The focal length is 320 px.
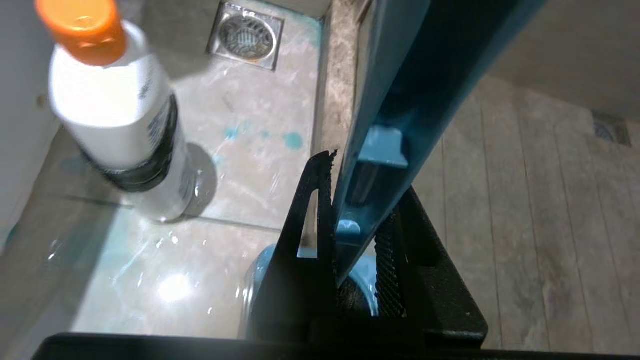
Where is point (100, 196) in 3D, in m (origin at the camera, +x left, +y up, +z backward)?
(0.256, -0.018, -0.371)

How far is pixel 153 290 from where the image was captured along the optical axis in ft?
1.17

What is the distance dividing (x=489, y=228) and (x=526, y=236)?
65mm

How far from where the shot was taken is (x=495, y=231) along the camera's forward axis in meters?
0.46

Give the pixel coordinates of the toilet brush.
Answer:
(399,100)

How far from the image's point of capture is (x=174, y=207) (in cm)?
33.9

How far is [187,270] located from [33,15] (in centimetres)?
32.1

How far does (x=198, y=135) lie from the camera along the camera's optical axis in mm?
408

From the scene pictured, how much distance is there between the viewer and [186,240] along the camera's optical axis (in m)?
0.38

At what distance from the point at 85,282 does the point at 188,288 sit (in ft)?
0.35

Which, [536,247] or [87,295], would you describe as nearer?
[87,295]

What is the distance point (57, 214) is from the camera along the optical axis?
1.169 feet

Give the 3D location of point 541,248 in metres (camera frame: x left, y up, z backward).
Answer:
(-0.330, -0.100, -0.476)

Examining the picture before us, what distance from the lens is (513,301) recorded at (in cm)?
43.8

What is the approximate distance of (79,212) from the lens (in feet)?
1.19

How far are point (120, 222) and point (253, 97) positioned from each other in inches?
8.85
